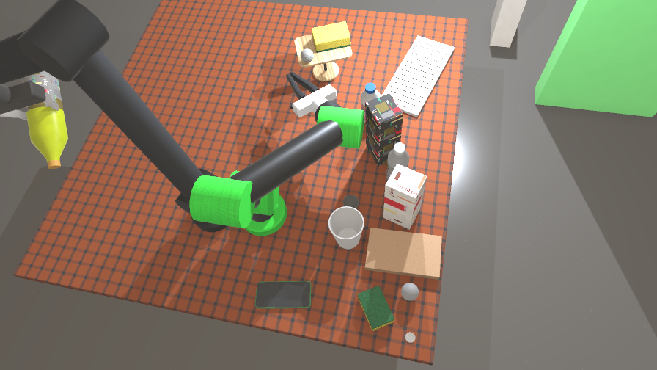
**Report the point-to-point distance between the ball @ (350, 201) and the bottle @ (47, 120). (in meters) Leave out the unit.**
0.83

**Estimate depth: the bottle @ (47, 120). (in meters) Leave out the unit.**
1.20

**How far is the sponge @ (375, 307) located from the spot at pixel (140, 365) (meters)? Leave out the unit.**
1.12

**What's the camera depth reading for the ball @ (350, 201) (meters)? Leave out the unit.**
1.22

**Depth order question: does the sponge @ (375, 307) come after the spot at pixel (646, 222) going away from the camera? (yes/no)**
No.

**how far away is the spot at pixel (303, 98) from the camera in this shot
(in meters) Leave out the unit.**
1.24

